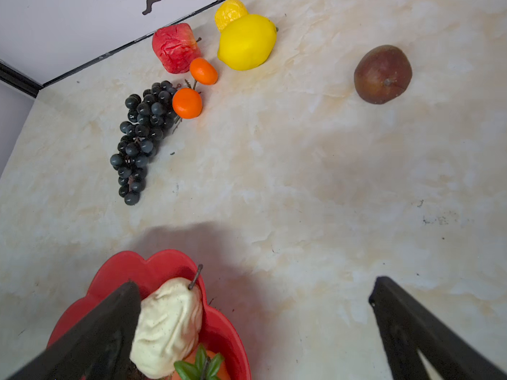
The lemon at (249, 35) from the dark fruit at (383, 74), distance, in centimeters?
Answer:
17.3 centimeters
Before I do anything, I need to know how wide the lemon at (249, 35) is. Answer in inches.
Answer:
2.7 inches
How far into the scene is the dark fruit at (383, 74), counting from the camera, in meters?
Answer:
0.228 meters
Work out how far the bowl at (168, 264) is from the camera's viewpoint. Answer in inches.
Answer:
9.7 inches
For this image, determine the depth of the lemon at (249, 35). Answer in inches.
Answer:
12.4 inches
